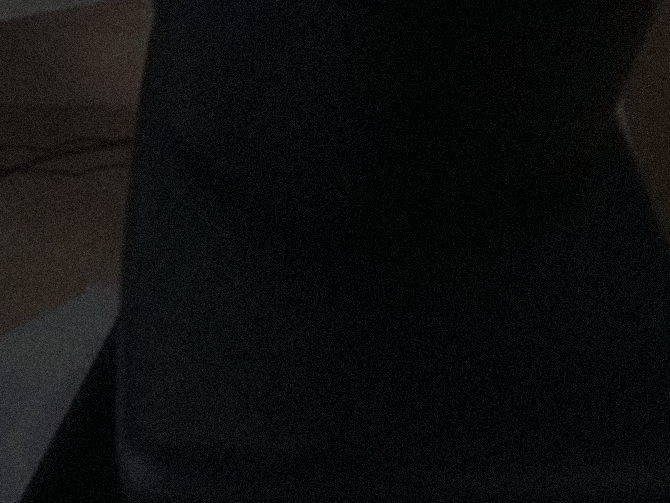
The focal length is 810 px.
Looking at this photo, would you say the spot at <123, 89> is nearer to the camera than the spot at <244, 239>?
Nope.
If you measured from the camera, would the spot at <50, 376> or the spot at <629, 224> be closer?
spot at <629, 224>
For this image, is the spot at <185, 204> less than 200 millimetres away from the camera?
Yep.
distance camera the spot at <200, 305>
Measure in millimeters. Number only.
61
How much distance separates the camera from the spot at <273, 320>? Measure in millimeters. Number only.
61
